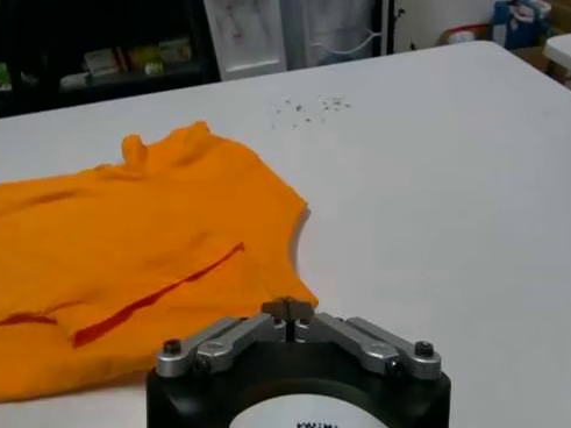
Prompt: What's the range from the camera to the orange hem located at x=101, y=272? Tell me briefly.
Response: About 13.4 inches.

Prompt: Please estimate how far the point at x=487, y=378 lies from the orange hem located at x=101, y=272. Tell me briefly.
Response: It comes to 12.4 inches.

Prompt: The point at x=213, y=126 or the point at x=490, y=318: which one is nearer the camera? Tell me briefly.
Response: The point at x=490, y=318 is the nearer one.

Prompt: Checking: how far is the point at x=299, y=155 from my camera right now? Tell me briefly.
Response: 18.0 inches, roughly.

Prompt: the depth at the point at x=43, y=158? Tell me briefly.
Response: 21.2 inches from the camera.

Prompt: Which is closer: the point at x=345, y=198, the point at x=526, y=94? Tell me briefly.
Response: Should be the point at x=345, y=198.

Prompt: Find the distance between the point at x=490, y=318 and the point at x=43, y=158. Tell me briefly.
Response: Around 23.1 inches.

